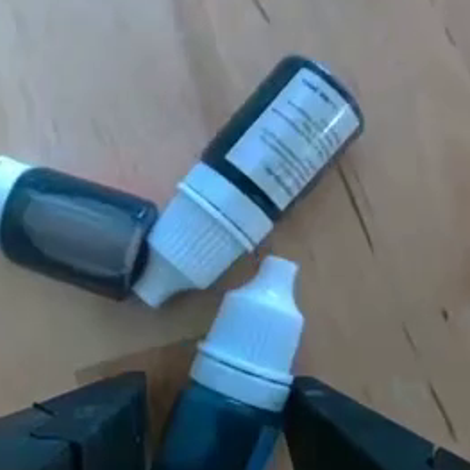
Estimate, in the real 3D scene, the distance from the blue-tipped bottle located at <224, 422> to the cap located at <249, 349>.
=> Just about 0.5 inches.
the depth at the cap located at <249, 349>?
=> About 3.9 inches.
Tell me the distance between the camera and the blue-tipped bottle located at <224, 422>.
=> 3.8 inches from the camera.
